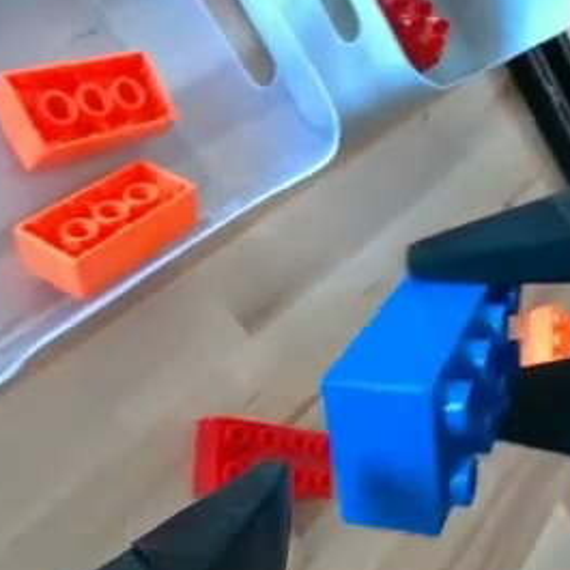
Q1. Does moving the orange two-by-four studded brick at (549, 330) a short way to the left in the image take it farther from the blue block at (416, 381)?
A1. No.

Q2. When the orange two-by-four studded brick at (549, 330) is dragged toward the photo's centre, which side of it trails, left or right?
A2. Right.

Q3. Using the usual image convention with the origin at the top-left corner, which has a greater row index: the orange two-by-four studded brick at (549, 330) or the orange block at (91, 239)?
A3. The orange two-by-four studded brick.

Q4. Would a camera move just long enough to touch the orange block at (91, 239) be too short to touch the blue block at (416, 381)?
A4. No.

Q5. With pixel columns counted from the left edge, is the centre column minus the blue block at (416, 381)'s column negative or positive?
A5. Negative.

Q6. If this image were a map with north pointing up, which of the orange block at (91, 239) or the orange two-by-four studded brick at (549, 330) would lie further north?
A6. The orange block.

